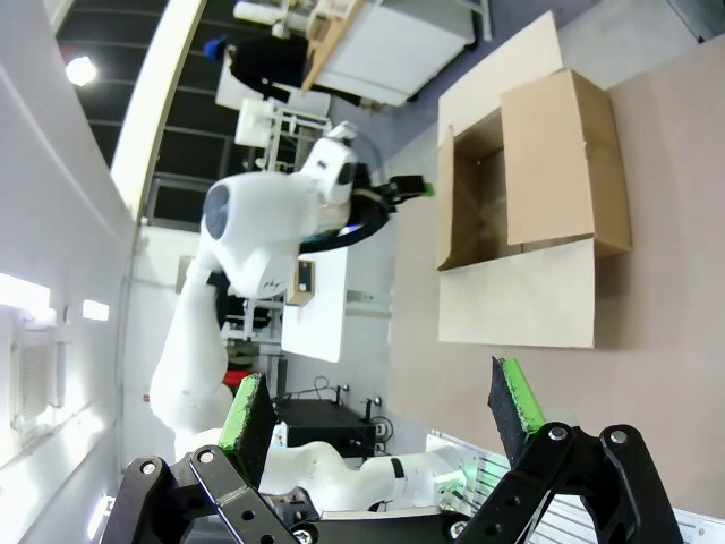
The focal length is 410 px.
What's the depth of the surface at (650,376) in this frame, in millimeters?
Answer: around 445 mm
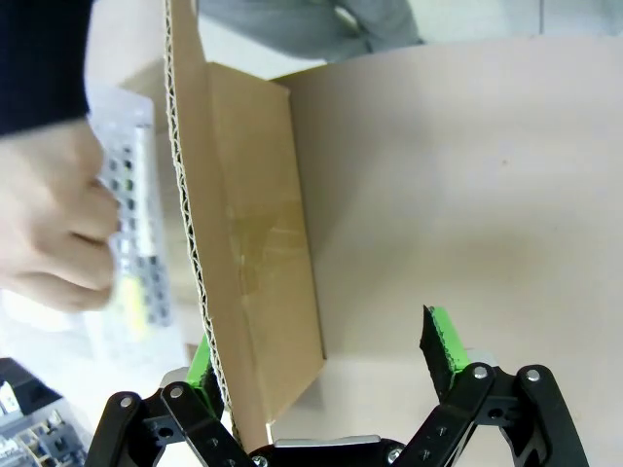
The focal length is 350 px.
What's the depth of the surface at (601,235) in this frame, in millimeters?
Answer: around 186 mm
